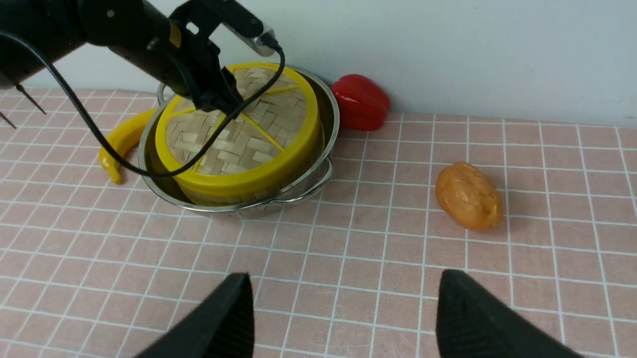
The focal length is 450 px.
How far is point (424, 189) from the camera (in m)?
0.605
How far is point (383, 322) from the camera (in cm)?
50.5
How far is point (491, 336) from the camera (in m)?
0.085
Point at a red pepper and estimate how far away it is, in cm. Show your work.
Pixel: (361, 97)
Edge pixels: (355, 74), (369, 130)
Apparent span = sqrt((369 - 355)^2 + (130 - 74)^2) = 58 px
True span ≈ 8.4 cm
Distance = focal length * true span / apparent span = 450 * 8.4 / 58 = 65.2 cm
